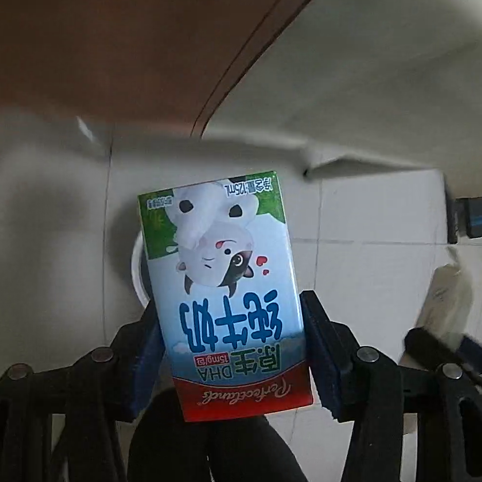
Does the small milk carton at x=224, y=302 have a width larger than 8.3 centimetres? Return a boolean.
False

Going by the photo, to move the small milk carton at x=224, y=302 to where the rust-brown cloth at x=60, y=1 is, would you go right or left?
Left.

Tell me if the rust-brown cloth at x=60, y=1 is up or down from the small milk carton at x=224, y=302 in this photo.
Up.

